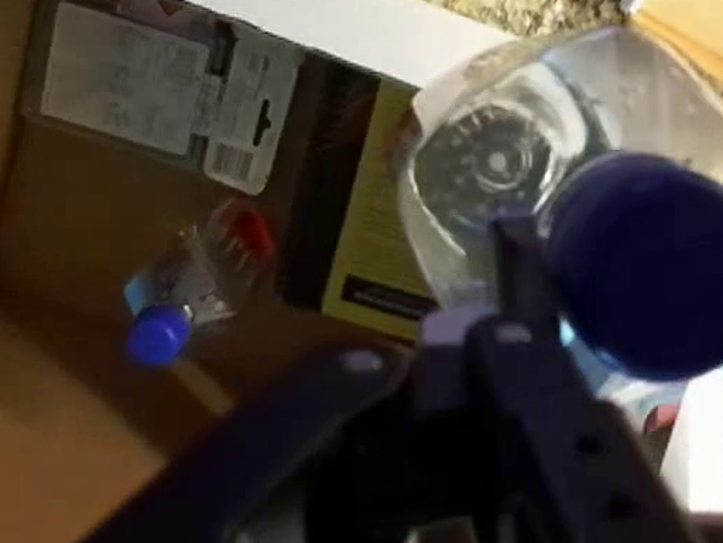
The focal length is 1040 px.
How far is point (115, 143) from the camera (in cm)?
71.2
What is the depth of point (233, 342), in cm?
75.9
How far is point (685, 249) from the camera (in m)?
0.146
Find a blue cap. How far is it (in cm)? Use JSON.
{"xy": [658, 259], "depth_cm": 14.6}
